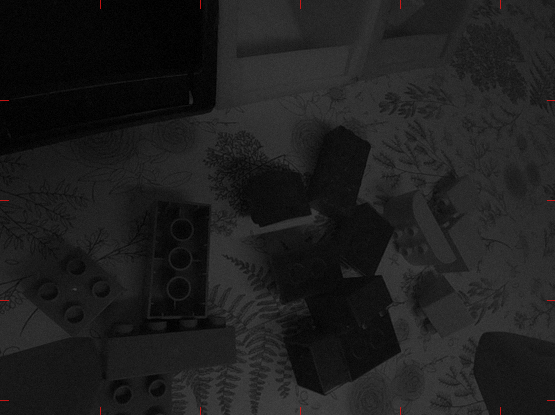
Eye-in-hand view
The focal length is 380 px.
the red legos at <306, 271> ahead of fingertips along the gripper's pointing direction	5 inches.
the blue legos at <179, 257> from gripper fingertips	5 inches.
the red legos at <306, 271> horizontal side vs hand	Right.
